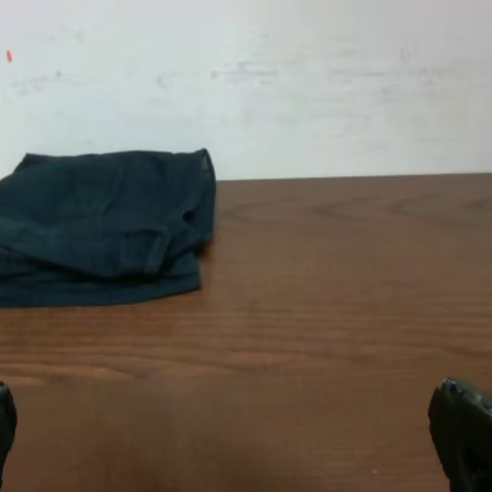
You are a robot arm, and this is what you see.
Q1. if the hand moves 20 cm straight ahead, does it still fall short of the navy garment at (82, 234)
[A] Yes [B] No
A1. A

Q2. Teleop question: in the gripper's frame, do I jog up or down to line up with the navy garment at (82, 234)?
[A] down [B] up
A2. A

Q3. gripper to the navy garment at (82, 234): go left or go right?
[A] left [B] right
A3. A

